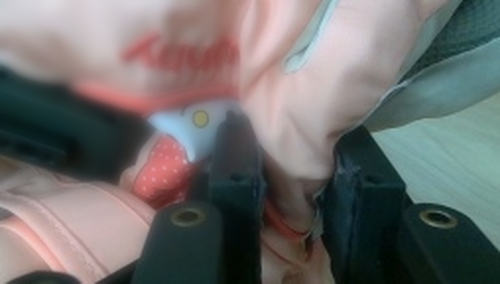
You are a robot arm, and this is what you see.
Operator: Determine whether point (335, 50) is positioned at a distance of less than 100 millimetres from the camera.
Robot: Yes
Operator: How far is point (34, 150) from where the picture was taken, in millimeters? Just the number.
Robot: 90
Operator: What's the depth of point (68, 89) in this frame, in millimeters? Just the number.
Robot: 90
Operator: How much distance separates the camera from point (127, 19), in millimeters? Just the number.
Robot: 79
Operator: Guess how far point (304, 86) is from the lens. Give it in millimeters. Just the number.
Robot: 80
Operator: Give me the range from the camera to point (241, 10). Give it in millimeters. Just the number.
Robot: 82
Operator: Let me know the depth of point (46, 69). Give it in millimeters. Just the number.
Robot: 87
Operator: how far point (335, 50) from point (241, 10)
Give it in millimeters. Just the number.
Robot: 20
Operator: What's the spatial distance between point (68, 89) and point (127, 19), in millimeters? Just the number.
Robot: 22
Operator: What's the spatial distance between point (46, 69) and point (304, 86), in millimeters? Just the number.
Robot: 53
